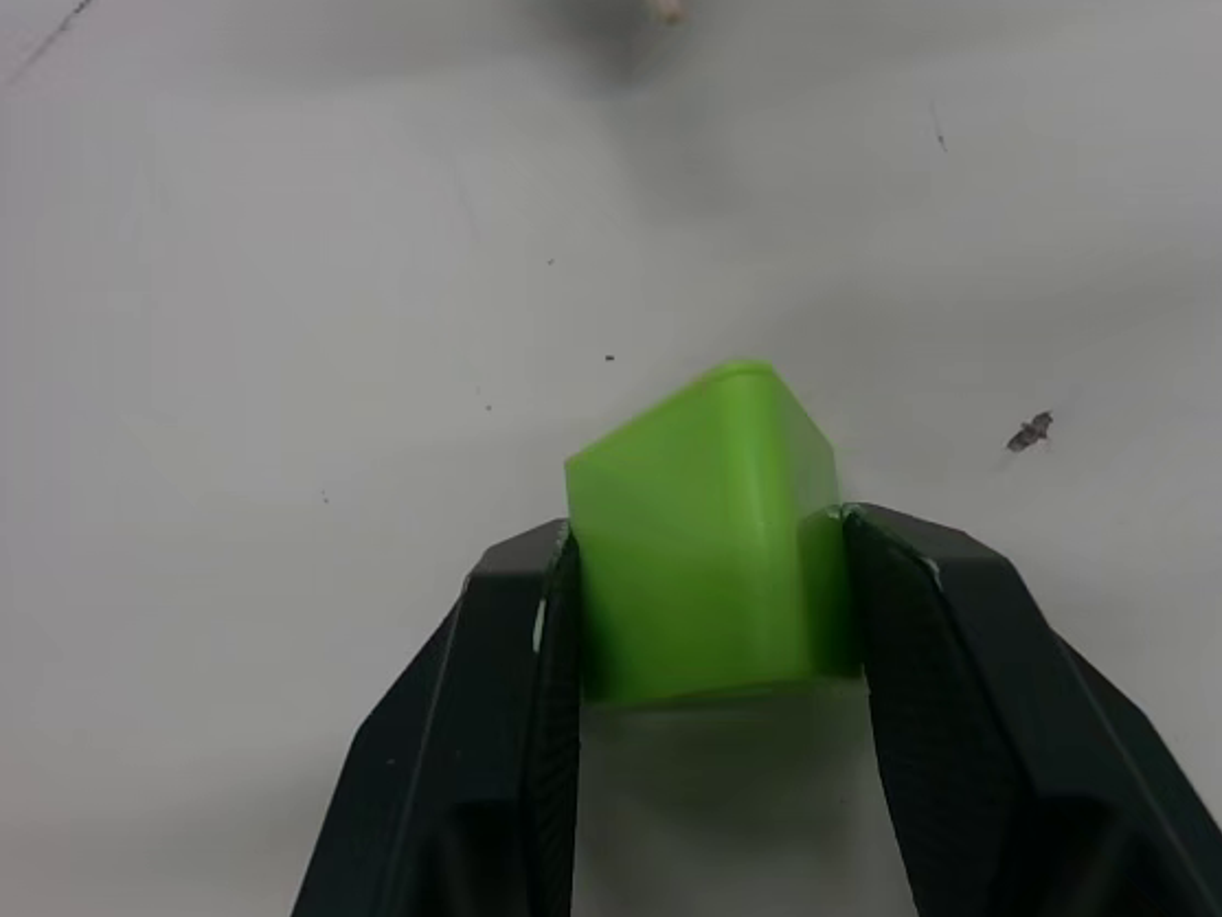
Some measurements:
### How wide should I open the fingers to get around the light green block? Roughly is fine. Don't use digits.
three centimetres

### camera to the light green block distance pls
Roughly is fine. Don't use digits.
eight centimetres

